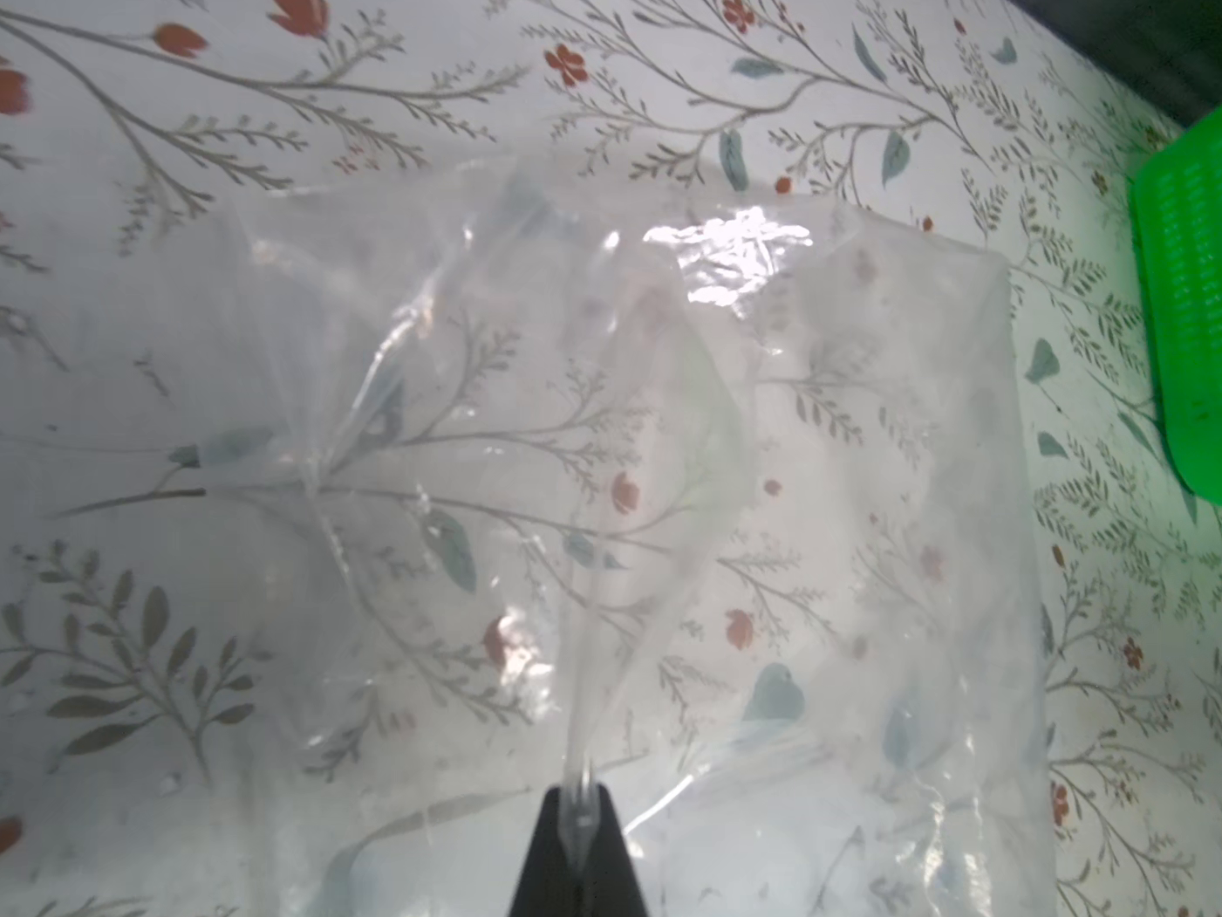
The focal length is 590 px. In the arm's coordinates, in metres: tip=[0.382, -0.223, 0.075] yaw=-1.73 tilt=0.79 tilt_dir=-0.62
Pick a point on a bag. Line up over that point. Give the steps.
Bag: pixel (640, 458)
Spot straight below the gripper: (469, 753)
Error right in the picture ~ 0.051 m
Error up in the picture ~ 0.076 m
Picture right, in the arm's axes = (cos(yaw), sin(yaw)) = (cos(-1.73), sin(-1.73)) = (-0.159, -0.987)
Picture up, in the arm's axes = (-sin(yaw), cos(yaw)) = (0.987, -0.159)
Move = error right * picture right + error up * picture up = 0.051 * (-0.159, -0.987) + 0.076 * (0.987, -0.159) = (0.067, -0.062) m
Target = tip + move = (0.382, -0.223) + (0.067, -0.062) = (0.449, -0.285) m
Distance to move = sqrt(0.067**2 + (-0.062)**2) = 0.091 m
Lined up to begin with (within 0.02 m)? 0.091 >= 0.02, so no
